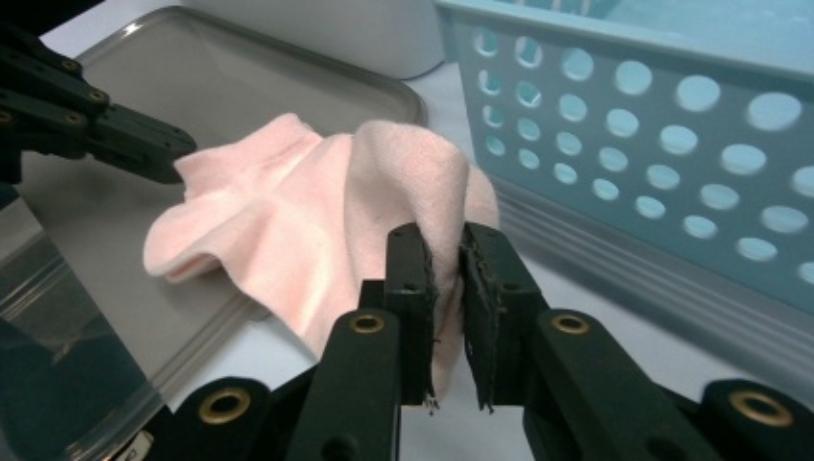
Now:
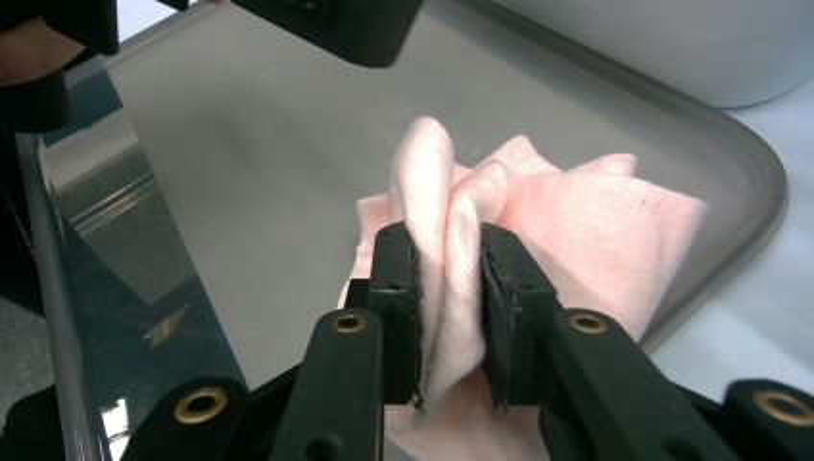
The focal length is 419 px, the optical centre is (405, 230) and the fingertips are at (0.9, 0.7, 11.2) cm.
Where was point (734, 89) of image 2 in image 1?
[402, 65]
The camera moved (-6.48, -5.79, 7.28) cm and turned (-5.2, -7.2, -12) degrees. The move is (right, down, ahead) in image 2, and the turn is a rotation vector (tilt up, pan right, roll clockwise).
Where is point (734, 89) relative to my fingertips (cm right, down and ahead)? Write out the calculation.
Same point in image 1: (402, 65)
Lens distortion: small
Without the rotation = (402, 65) rotated by (5.2, 7.2, 12) degrees = (496, 26)
Shift in x = 496 - 734 = -238 px
Pixels from centre = 496 - 405 = 91 px
Depth = (focal length · move right - pixels from centre · move ahead) / shift = (419 · (-6.48) - 91 · 7.28) / (-238) = (-2715.12 - 662.48) / (-238) = -3377.6 / (-238) = 14.2 cm
Right of the camera ≈ 11.3 cm
Down from the camera ≈ -4.8 cm
From the fingertips = (right, down, depth) - fingertips = (11.3, -4.8, 14.2) - (0.9, 0.7, 11.2) = (10.4, -5.5, 3.0) cm
Is that point where the fingertips would close? no
